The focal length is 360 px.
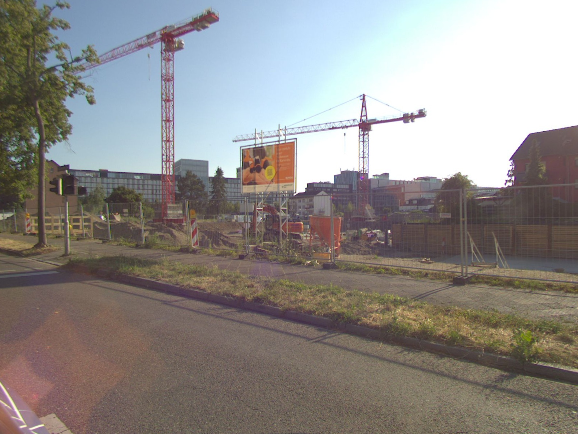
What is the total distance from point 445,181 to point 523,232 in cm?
1016

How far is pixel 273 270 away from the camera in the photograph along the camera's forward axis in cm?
946

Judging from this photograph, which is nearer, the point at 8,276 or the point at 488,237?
the point at 8,276

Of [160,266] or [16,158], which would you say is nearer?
[160,266]

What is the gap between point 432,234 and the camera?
138 ft

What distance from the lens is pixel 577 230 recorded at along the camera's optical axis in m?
33.4

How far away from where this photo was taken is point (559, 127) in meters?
52.1

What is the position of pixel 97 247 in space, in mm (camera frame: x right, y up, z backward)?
(-8674, -1337, -16476)

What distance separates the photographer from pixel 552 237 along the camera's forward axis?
113 feet

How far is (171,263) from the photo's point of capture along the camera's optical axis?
10673 millimetres

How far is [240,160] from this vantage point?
1604 centimetres

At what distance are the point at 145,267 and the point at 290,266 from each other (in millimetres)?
4076

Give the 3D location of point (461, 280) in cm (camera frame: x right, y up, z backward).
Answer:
(361, -130, -750)

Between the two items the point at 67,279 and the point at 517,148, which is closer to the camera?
the point at 67,279

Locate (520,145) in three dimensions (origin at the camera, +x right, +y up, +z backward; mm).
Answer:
(34748, 10475, -53727)

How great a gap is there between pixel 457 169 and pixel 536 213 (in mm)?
8995

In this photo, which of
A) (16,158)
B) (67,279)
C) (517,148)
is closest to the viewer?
(67,279)

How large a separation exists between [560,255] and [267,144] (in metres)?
33.6

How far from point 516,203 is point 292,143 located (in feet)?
124

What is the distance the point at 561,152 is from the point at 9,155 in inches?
2295

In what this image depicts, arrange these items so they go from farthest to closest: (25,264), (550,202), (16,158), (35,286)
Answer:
1. (550,202)
2. (16,158)
3. (25,264)
4. (35,286)

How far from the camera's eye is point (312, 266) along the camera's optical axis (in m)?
10.1

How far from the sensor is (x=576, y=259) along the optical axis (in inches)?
1288
